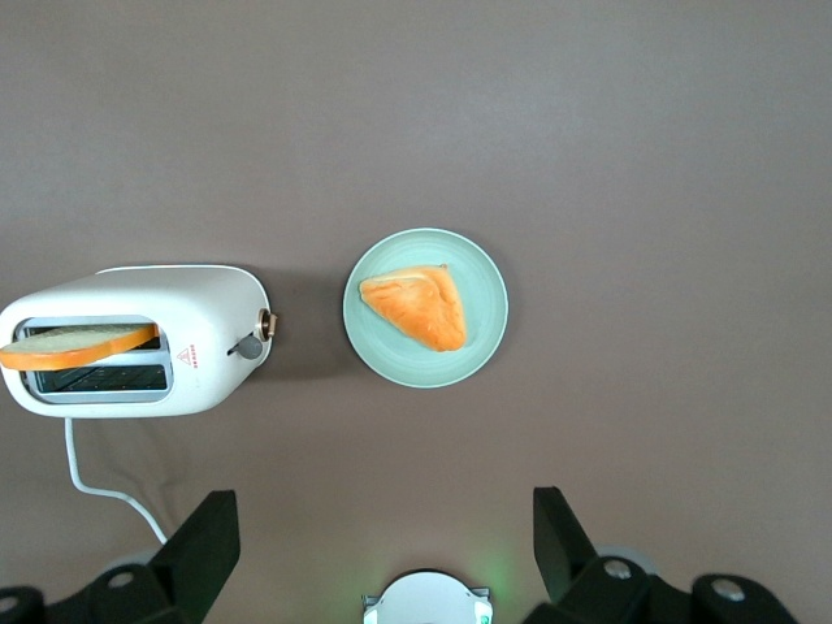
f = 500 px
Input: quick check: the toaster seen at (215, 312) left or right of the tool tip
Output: left
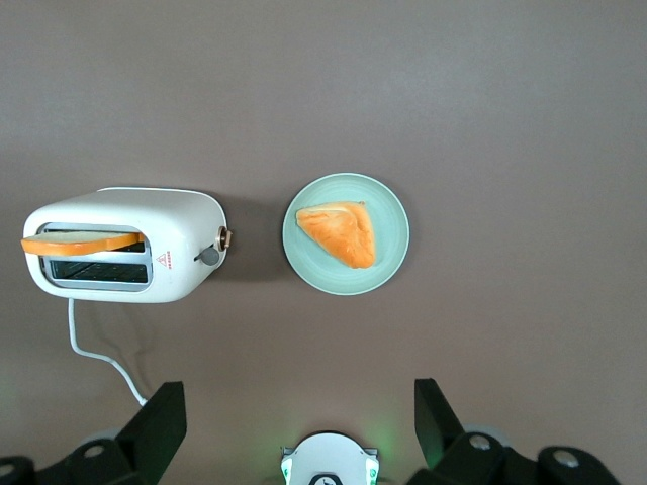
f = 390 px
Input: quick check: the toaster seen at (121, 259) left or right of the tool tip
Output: left
